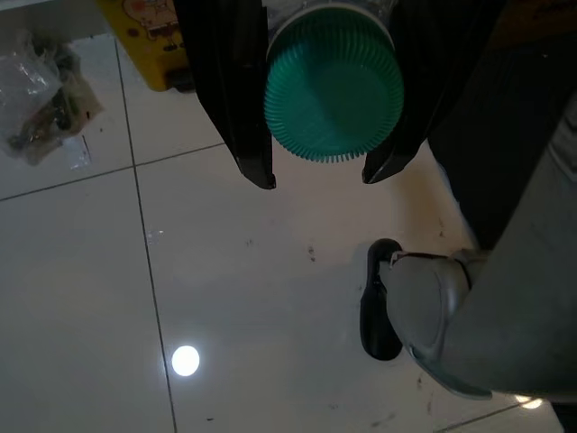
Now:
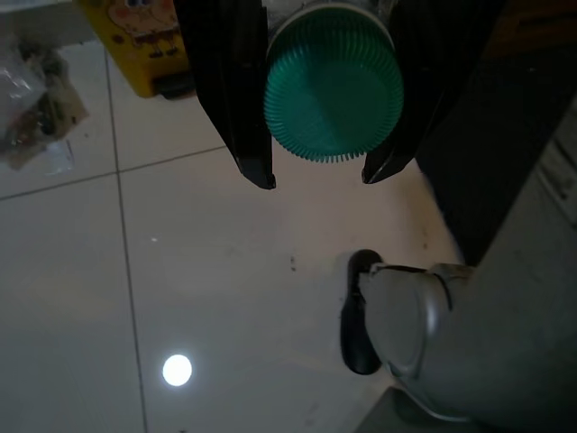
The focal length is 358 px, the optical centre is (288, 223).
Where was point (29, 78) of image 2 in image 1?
[44, 74]
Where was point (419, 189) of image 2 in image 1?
[435, 178]
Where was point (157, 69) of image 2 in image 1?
[170, 62]
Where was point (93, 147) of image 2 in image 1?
[108, 142]
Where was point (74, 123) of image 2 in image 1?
[88, 117]
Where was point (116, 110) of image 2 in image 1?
[130, 104]
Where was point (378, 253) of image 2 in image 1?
[397, 241]
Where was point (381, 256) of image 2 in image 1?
[401, 245]
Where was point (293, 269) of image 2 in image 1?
[312, 259]
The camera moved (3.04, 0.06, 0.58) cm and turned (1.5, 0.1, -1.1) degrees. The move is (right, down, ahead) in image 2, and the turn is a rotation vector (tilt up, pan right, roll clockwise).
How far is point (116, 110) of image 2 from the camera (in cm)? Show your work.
Match in image 1: (130, 104)
Lens distortion: small
Without the rotation = (130, 104) rotated by (-1.5, -0.1, 1.1) degrees = (133, 111)
Shift in x = 133 - 116 = 17 px
Pixels from centre = 133 - 288 = -155 px
Depth = (focal length × move right - pixels from centre × move ahead) / shift = (358 × 3.04 - (-155) × 0.58) / 17 = (1088.32 - (-89.9)) / 17 = 1178.22 / 17 = 69.3 cm
